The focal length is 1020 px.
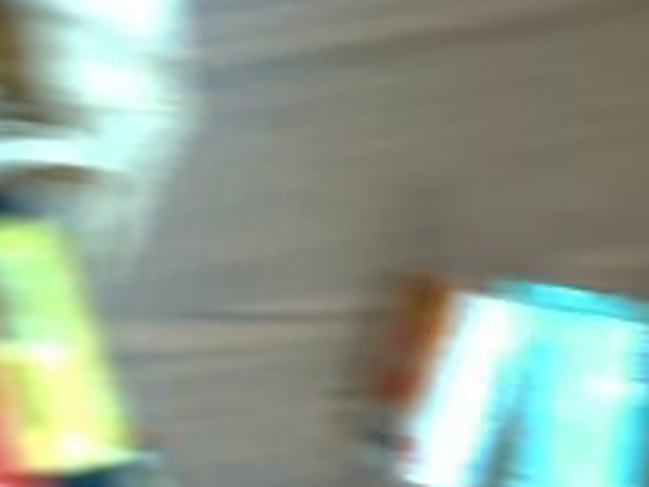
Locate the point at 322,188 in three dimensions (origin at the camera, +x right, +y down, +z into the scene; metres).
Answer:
(0.001, -0.019, 0.382)

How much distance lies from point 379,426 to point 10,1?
0.647ft

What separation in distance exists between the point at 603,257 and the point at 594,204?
24 mm

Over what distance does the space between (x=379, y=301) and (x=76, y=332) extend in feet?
0.423

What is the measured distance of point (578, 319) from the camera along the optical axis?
41.4 centimetres

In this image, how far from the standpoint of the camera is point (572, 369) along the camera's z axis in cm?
40.8

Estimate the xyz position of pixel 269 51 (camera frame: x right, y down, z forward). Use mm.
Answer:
(-17, -66, 370)

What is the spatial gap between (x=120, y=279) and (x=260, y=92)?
8.1 cm

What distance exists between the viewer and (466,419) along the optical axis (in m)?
0.357

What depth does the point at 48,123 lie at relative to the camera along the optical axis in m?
0.313

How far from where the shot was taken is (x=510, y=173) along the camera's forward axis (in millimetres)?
413

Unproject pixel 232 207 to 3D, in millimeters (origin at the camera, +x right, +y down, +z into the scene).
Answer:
(-30, -12, 370)

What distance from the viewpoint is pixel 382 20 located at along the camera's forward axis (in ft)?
1.265

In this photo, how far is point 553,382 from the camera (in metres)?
0.404

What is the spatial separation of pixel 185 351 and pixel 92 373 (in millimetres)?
63

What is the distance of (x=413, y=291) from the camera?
0.401 metres

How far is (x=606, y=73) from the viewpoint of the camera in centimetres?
42.7

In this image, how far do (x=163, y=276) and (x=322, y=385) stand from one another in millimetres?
74
